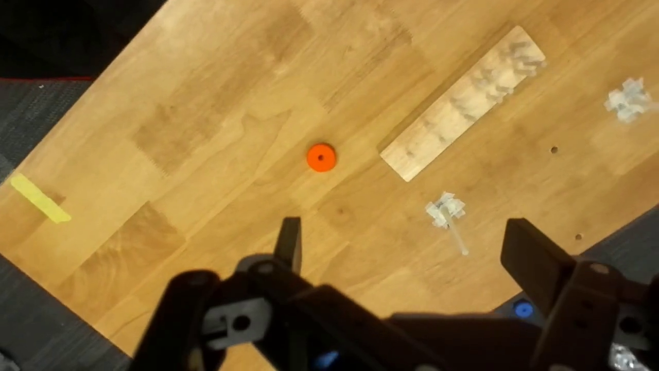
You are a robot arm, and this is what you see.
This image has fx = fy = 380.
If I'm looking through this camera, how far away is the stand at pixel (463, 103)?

45.8 centimeters

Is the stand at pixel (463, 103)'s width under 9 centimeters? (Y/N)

Y

